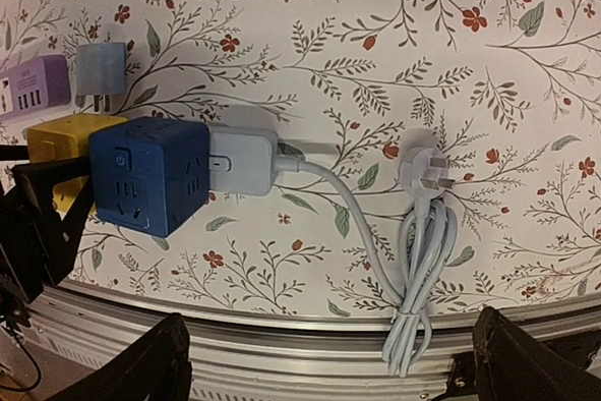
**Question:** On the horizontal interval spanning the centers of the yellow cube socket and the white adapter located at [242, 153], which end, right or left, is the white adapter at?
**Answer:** right

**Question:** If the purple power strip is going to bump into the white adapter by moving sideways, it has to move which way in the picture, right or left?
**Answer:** right

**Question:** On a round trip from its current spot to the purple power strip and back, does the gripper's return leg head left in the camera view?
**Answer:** no

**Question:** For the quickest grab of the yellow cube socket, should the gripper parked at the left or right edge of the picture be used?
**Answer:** left

